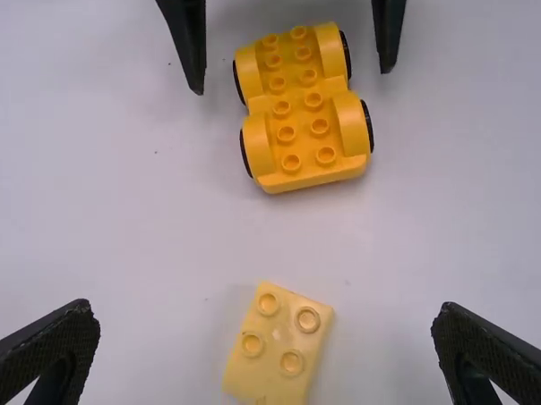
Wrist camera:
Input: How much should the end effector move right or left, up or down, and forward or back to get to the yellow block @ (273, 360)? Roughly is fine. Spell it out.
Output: Zero centimetres to the right, then four centimetres down, then two centimetres forward
